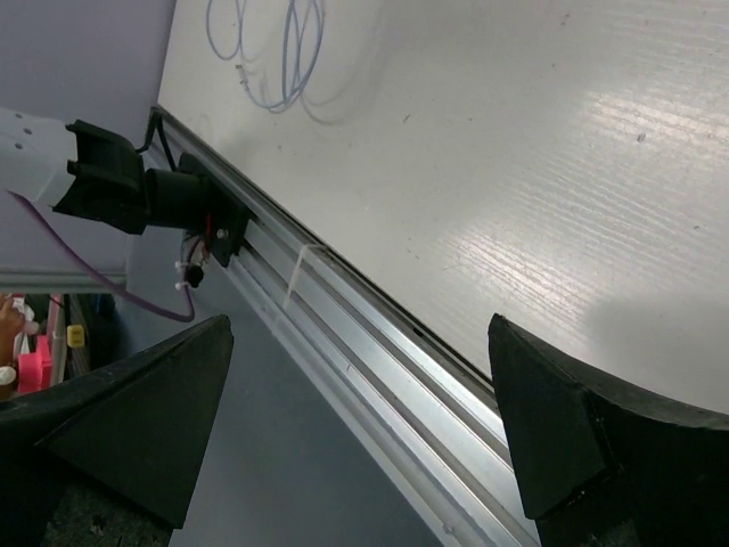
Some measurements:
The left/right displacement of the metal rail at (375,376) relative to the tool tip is 0.6 centimetres right.
